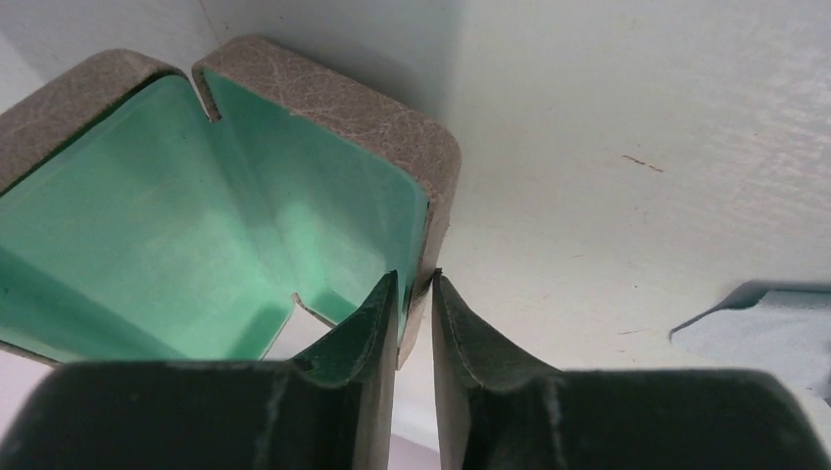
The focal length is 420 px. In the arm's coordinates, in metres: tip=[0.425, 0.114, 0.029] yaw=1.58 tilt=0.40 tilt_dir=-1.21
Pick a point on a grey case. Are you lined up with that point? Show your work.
Grey case: pixel (333, 98)
Where the gripper would land: (432, 242)
Error right in the image: about -0.019 m
Error up in the image: about 0.074 m
Image right, in the arm's axes = (cos(yaw), sin(yaw)) = (cos(1.58), sin(1.58)) = (-0.009, 1.000)
Image up, in the arm's axes = (-sin(yaw), cos(yaw)) = (-1.000, -0.009)
Move = error right * image right + error up * image up = -0.019 * (-0.009, 1.000) + 0.074 * (-1.000, -0.009) = (-0.074, -0.020) m
New position = tip + move = (0.425, 0.114) + (-0.074, -0.020) = (0.351, 0.094) m
Distance to move = sqrt((-0.074)^2 + (-0.020)^2) = 0.077 m
Lined up (within 0.02 m)? 0.077 >= 0.02, so no
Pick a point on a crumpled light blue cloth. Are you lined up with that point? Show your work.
Crumpled light blue cloth: pixel (764, 323)
Where the gripper would land: (432, 242)
Error right in the image: about 0.106 m
Error up in the image: about 0.015 m, after correcting for the viewing angle (in raw pixels, the point is below the landing spot)
Image right, in the arm's axes = (cos(yaw), sin(yaw)) = (cos(1.58), sin(1.58)) = (-0.009, 1.000)
Image up, in the arm's axes = (-sin(yaw), cos(yaw)) = (-1.000, -0.009)
Move = error right * image right + error up * image up = 0.106 * (-0.009, 1.000) + 0.015 * (-1.000, -0.009) = (-0.016, 0.106) m
New position = tip + move = (0.425, 0.114) + (-0.016, 0.106) = (0.409, 0.220) m
Distance to move = sqrt((-0.016)^2 + 0.106^2) = 0.107 m
Lined up (within 0.02 m)? 0.107 >= 0.02, so no
